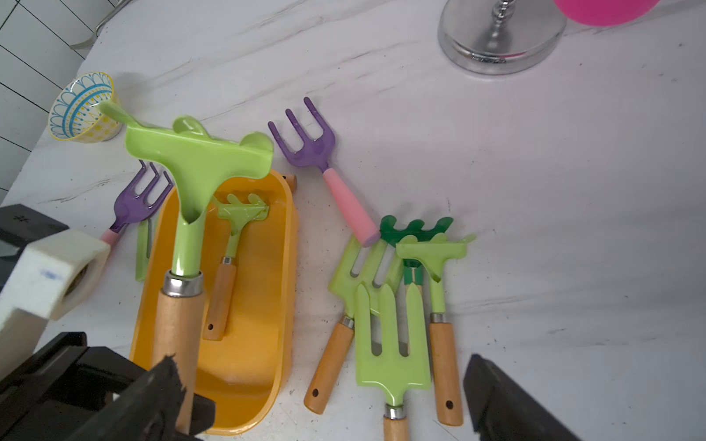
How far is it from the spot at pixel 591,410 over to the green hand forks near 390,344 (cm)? 17 centimeters
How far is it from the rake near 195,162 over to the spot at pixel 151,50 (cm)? 55 centimeters
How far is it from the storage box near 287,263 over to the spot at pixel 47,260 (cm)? 19 centimeters
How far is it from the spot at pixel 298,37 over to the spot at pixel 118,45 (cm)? 39 centimeters
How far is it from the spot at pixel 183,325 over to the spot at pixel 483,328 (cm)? 27 centimeters
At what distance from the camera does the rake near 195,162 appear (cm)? 15 centimeters
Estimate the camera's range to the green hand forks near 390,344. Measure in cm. 30 centimeters
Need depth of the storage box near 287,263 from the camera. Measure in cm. 29 centimeters
